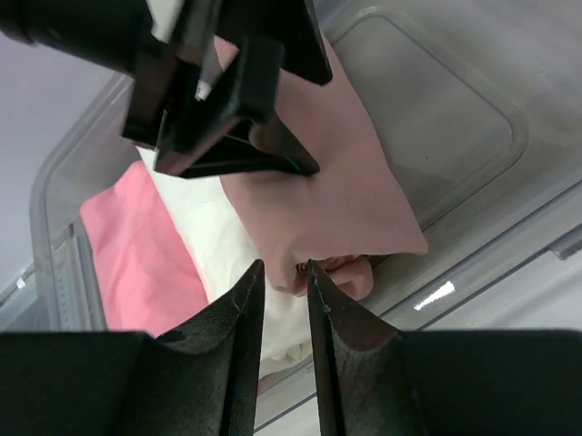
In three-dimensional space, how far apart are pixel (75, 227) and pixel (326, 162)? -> roughly 39.0 cm
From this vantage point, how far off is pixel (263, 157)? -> roughly 17.7 cm
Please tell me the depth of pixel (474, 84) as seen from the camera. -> roughly 24.4 cm
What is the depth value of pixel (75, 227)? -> roughly 45.3 cm
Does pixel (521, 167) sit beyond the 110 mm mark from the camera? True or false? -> true
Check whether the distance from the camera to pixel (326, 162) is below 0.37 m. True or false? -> true
